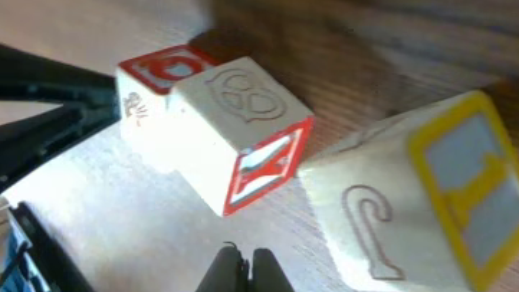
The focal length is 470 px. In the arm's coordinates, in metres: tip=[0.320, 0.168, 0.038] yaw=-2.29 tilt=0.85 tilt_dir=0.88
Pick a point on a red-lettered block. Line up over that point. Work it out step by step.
Red-lettered block: pixel (242, 122)
Going straight down, the gripper lands at: (382, 178)
Gap right in the picture ≈ -0.031 m
Gap up in the picture ≈ 0.011 m
Picture right, in the arm's axes = (cos(yaw), sin(yaw)) = (cos(-2.29), sin(-2.29)) = (-0.659, -0.752)
Picture up, in the arm's axes = (-sin(yaw), cos(yaw)) = (0.752, -0.659)
Move = gap right * picture right + gap up * picture up = -0.031 * (-0.659, -0.752) + 0.011 * (0.752, -0.659) = (0.029, 0.016) m
Goal = tip + move = (0.320, 0.168) + (0.029, 0.016) = (0.349, 0.184) m
Length of the move = sqrt(0.029^2 + 0.016^2) = 0.033 m
Lined up already (within 0.02 m)? 0.033 >= 0.02, so no
